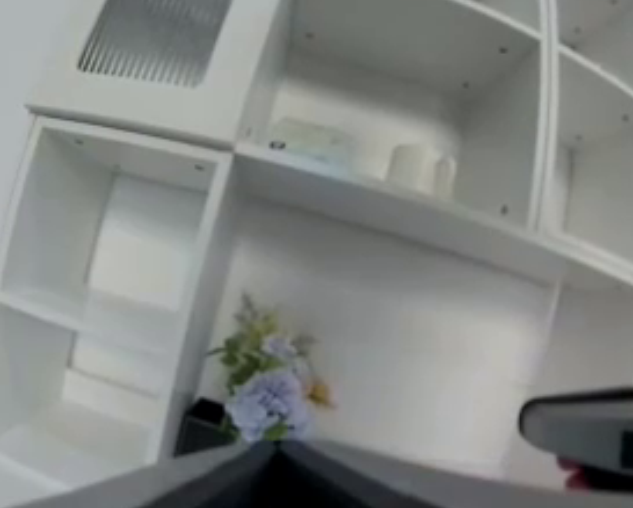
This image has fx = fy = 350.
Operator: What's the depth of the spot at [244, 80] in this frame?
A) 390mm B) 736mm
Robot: A
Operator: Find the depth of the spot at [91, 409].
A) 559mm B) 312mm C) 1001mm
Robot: A
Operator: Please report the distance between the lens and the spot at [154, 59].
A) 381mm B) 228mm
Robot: A
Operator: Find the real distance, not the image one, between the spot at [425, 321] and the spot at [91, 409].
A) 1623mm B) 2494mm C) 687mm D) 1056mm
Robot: C
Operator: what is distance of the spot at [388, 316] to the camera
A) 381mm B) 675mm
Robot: B
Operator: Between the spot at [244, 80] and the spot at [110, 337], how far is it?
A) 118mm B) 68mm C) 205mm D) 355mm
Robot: D
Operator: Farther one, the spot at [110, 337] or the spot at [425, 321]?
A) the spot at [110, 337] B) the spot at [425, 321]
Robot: B
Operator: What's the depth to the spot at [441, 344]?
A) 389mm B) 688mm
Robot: B
